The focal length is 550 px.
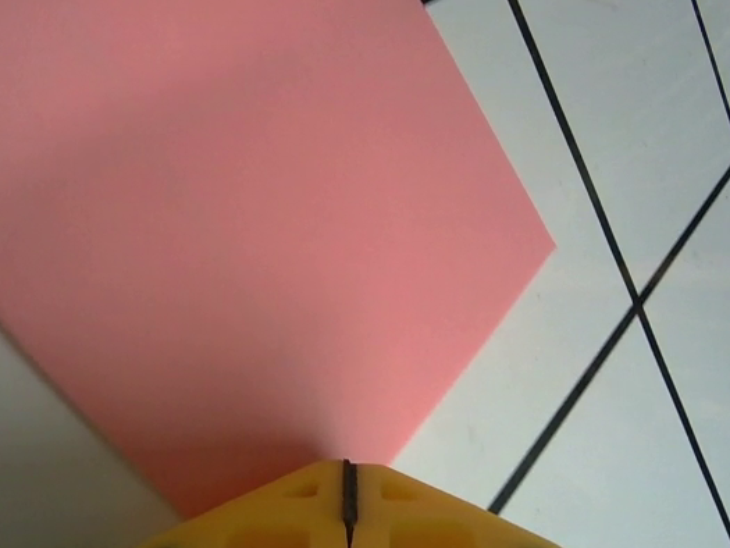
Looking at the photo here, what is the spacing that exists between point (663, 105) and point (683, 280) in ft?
0.18

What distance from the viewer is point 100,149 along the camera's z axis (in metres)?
0.08

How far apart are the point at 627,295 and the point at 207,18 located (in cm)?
13.1

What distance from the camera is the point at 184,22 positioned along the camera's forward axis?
0.09m

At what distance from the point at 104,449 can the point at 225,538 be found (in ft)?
0.07

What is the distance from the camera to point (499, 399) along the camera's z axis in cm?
12.3

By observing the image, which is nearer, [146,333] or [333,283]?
[146,333]

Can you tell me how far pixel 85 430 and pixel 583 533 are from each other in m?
0.12

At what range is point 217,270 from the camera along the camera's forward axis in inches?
3.38

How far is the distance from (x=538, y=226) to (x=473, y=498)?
0.07 metres

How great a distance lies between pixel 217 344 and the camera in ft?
0.28

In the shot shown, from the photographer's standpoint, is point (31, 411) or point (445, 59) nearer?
point (31, 411)

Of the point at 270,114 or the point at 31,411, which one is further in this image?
the point at 270,114

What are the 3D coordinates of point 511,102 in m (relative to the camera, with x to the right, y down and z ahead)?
(0.035, -0.041, 0.133)

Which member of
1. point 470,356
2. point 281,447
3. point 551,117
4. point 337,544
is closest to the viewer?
point 337,544

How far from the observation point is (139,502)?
0.249 feet

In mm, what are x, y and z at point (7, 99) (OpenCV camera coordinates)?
(-47, -23, 70)

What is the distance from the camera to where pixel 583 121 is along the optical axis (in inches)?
5.96

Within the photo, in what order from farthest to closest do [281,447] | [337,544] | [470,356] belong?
[470,356] > [281,447] > [337,544]

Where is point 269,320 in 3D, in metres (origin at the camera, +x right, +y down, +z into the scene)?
(-0.016, 0.008, 0.091)

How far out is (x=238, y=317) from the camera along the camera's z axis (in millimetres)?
87

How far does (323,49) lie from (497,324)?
0.224ft

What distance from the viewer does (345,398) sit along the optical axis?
0.10 m
